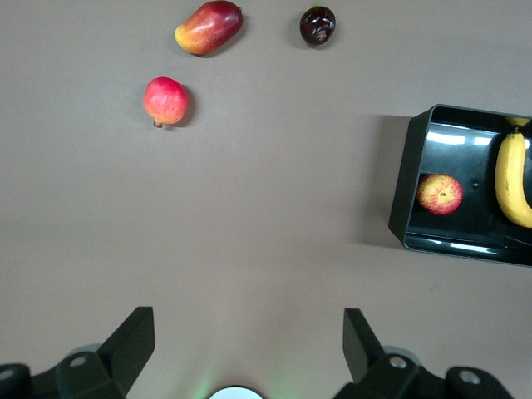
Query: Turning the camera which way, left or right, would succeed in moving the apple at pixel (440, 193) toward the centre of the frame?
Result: right
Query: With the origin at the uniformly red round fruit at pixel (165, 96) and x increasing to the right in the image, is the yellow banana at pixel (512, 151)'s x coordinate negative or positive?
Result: positive
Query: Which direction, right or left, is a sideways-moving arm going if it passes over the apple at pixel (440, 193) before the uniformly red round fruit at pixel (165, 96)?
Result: left
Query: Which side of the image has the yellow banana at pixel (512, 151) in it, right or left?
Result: right
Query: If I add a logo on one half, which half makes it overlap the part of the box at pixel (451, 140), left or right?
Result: right
